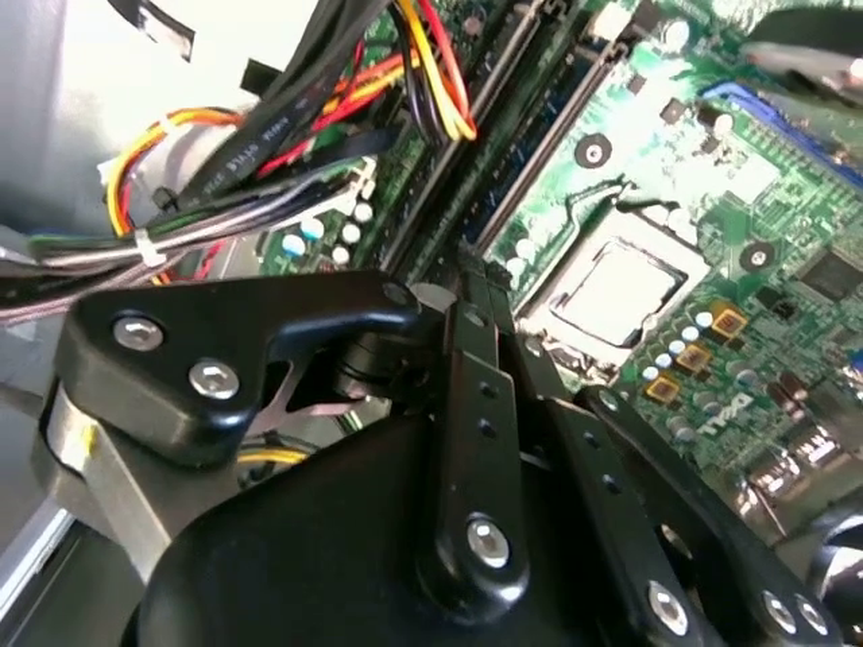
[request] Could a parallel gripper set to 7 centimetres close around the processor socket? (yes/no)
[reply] Yes
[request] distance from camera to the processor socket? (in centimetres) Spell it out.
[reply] Nineteen centimetres
